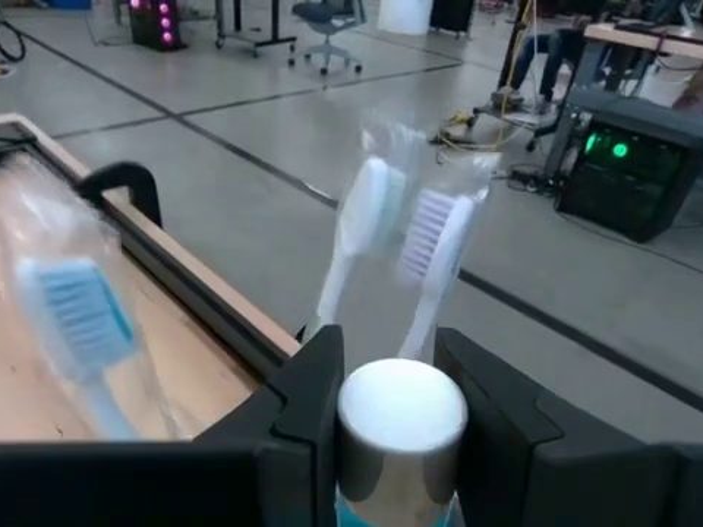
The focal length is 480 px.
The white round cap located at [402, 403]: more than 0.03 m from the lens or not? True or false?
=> True.
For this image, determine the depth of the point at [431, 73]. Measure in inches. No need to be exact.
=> About 179 in.
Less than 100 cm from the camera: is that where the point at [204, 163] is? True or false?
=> False.
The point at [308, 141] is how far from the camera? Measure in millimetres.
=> About 2924 mm.
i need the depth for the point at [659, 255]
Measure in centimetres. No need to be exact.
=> About 221 cm.
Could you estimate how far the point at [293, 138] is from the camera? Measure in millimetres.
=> About 2945 mm.
